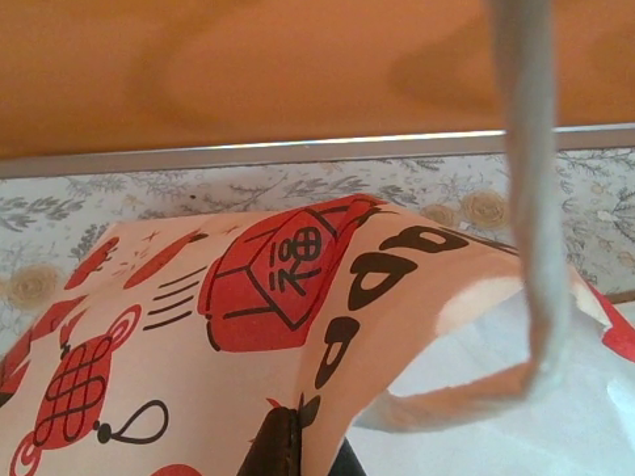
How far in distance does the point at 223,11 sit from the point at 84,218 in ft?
0.647

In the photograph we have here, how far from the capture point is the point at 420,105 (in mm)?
464

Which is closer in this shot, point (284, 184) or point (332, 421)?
point (332, 421)

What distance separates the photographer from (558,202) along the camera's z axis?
1.385 ft

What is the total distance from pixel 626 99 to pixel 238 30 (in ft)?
1.145

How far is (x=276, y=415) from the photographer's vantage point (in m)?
0.084

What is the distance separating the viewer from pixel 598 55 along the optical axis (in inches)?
17.20

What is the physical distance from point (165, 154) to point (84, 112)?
3.07 inches

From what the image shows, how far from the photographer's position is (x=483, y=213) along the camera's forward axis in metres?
0.416

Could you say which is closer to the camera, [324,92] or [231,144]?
[324,92]

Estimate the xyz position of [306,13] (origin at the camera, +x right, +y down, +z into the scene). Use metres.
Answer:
(-0.009, -0.167, 0.388)

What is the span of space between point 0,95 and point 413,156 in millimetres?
356

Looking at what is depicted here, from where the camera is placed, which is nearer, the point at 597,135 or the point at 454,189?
the point at 454,189

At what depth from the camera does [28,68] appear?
0.402m

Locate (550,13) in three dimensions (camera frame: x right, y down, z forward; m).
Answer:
(0.175, -0.169, 0.398)

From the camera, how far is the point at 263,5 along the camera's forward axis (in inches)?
14.96

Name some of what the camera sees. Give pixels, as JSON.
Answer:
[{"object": "paper bag", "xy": [131, 337]}]

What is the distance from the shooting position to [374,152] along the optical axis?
45.6 cm
